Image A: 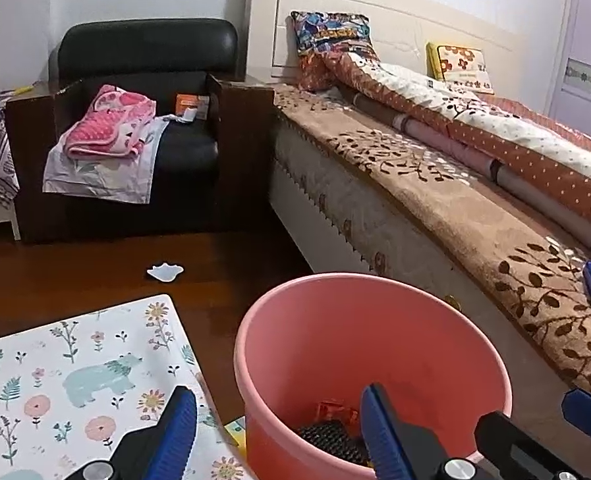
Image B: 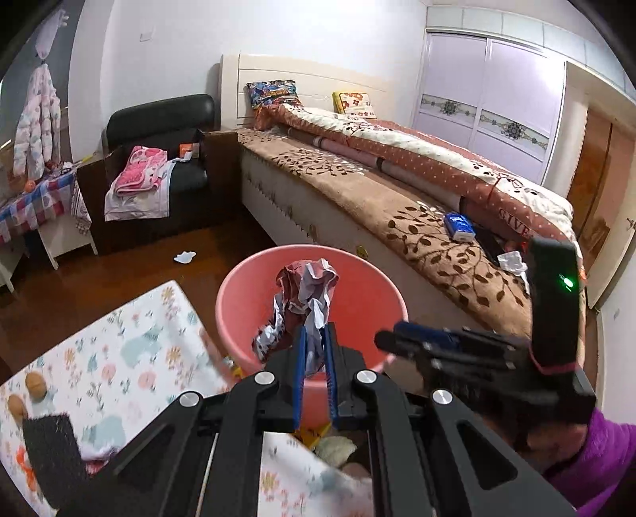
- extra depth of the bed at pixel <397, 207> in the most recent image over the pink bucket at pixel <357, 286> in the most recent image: 20.4 cm
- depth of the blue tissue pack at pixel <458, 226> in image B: 46.2 cm
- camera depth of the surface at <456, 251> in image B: 44.1 cm
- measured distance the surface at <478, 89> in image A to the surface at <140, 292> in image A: 194.5 cm
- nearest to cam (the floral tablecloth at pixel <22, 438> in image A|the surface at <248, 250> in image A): the floral tablecloth at pixel <22, 438> in image A
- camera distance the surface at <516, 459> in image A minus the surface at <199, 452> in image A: -12.8 cm
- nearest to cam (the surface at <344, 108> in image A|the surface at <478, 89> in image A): the surface at <344, 108> in image A
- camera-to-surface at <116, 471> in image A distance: 7.0 cm
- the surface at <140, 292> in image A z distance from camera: 114.1 cm
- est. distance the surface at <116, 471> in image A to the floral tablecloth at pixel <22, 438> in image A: 23.1 cm
